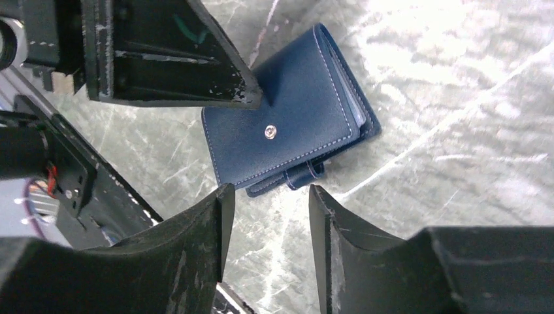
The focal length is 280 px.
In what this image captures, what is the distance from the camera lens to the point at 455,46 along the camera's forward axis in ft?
0.48

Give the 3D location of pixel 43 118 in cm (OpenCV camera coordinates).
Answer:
(-30.3, -4.7, 35.6)

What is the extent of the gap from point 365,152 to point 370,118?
21 millimetres

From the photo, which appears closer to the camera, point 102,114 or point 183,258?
point 183,258

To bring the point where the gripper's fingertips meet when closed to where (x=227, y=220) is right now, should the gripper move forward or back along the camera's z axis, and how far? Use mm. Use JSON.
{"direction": "back", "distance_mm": 23}

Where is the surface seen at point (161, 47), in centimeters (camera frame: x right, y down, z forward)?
(-5.8, -5.2, 13.5)

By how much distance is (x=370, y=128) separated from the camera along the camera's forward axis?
16.6cm

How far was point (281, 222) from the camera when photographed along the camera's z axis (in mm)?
204

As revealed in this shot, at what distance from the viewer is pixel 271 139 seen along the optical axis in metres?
0.18

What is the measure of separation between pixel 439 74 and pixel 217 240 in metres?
0.14

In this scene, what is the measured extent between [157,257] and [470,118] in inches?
6.13

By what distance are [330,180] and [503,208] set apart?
9.2 cm

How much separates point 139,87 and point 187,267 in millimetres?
99

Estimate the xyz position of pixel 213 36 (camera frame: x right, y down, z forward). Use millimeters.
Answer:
(-34, -58, 139)

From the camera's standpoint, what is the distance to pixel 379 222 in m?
0.17

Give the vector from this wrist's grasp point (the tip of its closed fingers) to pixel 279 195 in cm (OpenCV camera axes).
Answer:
(0.4, 1.0, 5.4)

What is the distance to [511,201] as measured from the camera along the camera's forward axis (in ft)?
0.46

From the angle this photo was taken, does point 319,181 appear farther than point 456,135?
Yes

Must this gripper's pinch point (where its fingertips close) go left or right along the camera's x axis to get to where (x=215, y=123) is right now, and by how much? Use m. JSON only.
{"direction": "left", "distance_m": 0.041}

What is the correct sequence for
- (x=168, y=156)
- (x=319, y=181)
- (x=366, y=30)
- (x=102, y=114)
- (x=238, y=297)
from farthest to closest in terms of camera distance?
(x=102, y=114) > (x=168, y=156) > (x=238, y=297) > (x=319, y=181) > (x=366, y=30)

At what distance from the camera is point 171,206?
26.1cm

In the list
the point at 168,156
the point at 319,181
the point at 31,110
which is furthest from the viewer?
the point at 31,110

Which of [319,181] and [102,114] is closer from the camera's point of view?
[319,181]

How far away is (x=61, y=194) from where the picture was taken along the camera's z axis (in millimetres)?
340

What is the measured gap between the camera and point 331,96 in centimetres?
15.9

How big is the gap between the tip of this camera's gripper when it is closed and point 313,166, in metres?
0.04
